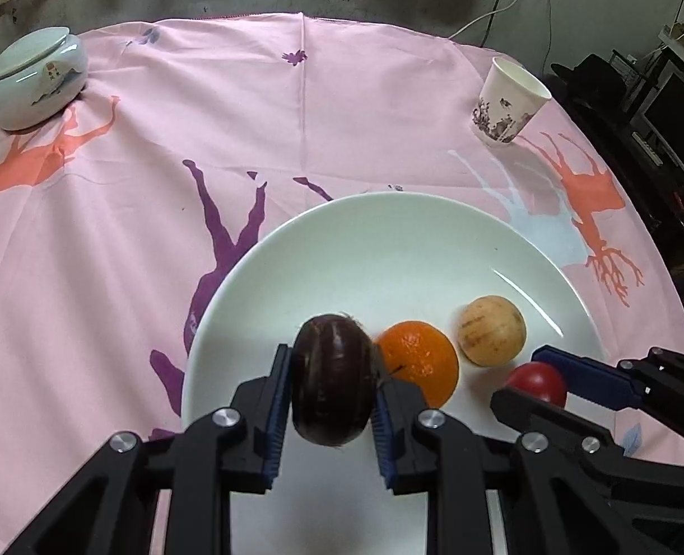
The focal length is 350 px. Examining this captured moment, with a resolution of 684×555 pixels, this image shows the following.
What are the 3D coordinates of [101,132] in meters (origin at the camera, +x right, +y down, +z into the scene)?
(-0.218, -0.131, 0.237)

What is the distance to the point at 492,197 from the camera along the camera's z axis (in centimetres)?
27.8

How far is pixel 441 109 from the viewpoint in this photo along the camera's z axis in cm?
33.8

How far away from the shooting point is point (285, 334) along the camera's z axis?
0.176 metres

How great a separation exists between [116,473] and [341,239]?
16.7cm

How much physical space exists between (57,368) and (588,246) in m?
0.431

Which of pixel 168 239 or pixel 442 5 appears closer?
pixel 168 239

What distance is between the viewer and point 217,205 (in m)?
0.217

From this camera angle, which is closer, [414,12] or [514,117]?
[514,117]

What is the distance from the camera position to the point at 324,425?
94 millimetres

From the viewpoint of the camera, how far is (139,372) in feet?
0.496

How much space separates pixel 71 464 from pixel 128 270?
12.2 cm

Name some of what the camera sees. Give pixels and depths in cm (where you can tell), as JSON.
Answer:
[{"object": "white lidded ceramic jar", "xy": [36, 79]}, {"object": "tan round fruit", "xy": [491, 330], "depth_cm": 17.4}, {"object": "red fruit", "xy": [540, 384], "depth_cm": 12.8}, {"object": "patterned paper cup", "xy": [510, 104], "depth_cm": 27.8}, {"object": "dark purple fruit", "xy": [330, 381], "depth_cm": 9.4}, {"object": "large white plate", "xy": [384, 247], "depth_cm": 21.0}]

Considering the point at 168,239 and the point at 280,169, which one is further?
the point at 280,169

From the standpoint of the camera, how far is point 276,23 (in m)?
0.375

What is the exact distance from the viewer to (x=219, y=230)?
0.210 meters

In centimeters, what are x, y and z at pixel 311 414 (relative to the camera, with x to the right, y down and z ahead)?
(-0.8, 4.0, 9.5)

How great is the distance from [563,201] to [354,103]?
0.773 ft
